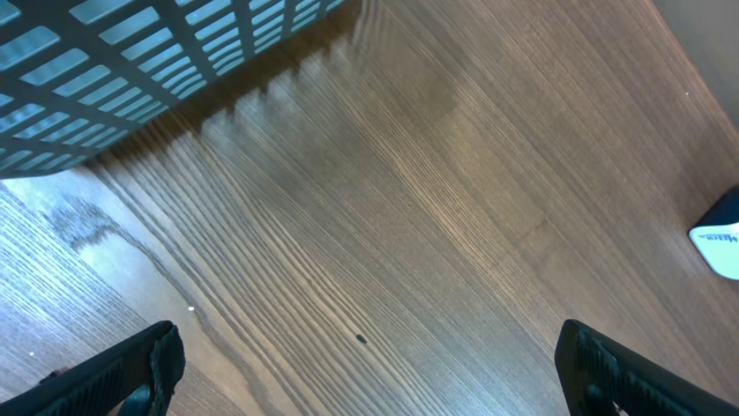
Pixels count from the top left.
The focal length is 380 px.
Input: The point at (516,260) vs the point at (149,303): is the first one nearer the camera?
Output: no
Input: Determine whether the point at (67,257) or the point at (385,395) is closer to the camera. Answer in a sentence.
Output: The point at (67,257) sits closer.
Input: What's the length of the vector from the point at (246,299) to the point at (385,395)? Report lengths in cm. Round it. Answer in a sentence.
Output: It's about 18 centimetres.
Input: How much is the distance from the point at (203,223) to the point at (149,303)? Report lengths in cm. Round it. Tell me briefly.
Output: ~9 centimetres
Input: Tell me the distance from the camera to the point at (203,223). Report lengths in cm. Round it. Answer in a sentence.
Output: It's 35 centimetres away.
